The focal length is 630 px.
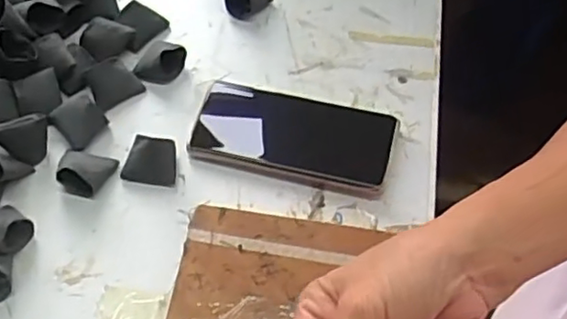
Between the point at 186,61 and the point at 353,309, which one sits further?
the point at 186,61

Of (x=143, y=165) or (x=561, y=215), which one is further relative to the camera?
(x=143, y=165)

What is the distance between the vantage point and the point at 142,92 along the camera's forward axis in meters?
0.553

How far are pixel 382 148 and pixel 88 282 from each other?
0.248 metres

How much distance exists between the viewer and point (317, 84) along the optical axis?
1.827 ft

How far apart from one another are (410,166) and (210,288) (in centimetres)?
18.9

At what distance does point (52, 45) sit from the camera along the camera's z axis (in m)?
0.542

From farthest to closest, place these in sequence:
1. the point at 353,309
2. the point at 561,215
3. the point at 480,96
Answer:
the point at 480,96 → the point at 561,215 → the point at 353,309

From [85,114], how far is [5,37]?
10.0cm

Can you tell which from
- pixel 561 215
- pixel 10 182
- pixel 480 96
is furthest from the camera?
pixel 480 96

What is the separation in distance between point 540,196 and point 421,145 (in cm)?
20.1

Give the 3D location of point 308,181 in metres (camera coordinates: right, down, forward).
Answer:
(0.019, 0.017, 0.500)

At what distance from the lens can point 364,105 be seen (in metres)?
0.541

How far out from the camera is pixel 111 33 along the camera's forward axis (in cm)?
56.1

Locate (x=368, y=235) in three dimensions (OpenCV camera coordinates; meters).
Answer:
(0.063, 0.056, 0.468)

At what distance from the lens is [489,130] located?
1.081m

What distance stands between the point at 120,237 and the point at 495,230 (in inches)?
11.36

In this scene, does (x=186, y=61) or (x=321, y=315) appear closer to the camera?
(x=321, y=315)

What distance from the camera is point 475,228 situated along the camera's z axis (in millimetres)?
305

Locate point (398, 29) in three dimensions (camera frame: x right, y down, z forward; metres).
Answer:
(0.106, -0.119, 0.589)

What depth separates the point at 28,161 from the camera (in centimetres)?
51.6

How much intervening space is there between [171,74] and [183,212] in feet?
0.442

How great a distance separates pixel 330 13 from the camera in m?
0.599
